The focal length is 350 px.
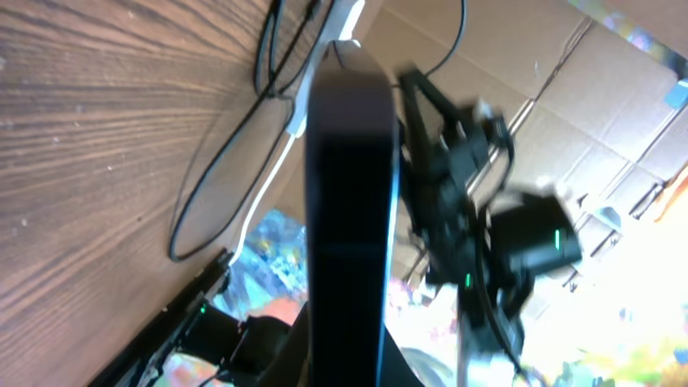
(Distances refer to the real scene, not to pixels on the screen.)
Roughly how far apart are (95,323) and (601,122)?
106.5cm

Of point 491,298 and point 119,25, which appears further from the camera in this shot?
point 491,298

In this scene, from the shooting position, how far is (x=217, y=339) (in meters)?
0.432

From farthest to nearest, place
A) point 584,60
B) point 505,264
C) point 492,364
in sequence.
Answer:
point 584,60 → point 492,364 → point 505,264

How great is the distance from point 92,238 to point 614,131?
1.077m

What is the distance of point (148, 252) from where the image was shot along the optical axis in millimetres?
279

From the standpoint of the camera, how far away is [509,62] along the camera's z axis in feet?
2.782

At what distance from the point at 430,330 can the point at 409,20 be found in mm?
895

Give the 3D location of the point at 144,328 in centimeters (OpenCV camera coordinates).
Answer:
(-22.1, 14.8, 38.1)

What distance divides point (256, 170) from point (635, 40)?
919 mm

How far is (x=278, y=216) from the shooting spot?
103.1cm

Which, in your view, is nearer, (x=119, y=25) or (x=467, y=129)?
(x=119, y=25)

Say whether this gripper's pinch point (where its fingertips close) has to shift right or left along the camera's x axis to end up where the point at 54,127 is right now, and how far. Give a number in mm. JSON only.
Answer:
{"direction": "left", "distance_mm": 106}

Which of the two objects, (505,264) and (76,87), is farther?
(505,264)

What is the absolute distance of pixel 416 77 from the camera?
0.269m

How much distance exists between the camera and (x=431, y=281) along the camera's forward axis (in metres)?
0.349

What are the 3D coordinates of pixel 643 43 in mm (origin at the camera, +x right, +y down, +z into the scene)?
(694, -350, 804)

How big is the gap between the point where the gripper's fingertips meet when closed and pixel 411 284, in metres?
1.007

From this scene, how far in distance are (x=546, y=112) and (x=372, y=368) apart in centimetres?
98.3

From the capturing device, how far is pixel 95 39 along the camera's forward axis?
0.123 m

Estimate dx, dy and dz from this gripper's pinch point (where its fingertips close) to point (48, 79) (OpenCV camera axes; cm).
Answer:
(-9.7, -7.2, 1.9)

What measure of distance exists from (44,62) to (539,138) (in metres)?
0.987

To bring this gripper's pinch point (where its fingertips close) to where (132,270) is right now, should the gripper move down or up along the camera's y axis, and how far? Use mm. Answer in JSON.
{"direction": "down", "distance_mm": 25}

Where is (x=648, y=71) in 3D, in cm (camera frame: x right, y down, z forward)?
(72.5, -29.3, 82.6)

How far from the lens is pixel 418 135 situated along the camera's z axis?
0.869 feet

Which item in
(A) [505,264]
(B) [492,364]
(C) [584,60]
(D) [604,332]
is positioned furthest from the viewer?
(D) [604,332]

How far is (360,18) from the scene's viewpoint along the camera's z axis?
62.6 cm
